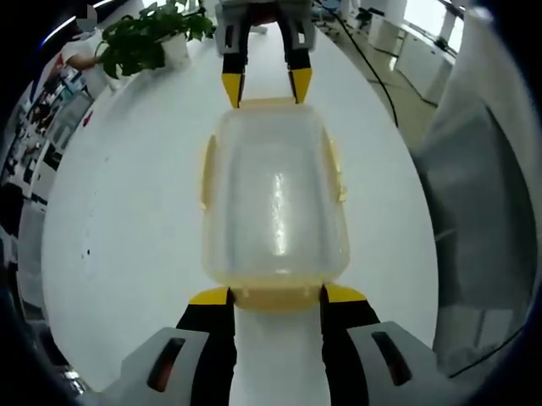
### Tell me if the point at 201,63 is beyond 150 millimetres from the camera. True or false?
True

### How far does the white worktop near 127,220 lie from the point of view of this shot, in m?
0.211 metres.

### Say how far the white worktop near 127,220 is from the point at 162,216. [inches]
I'd say 3.1 inches.

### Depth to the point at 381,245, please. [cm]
Roughly 18.6 centimetres.

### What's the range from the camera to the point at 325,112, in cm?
26.1 centimetres.

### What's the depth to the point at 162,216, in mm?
Looks like 211 millimetres.

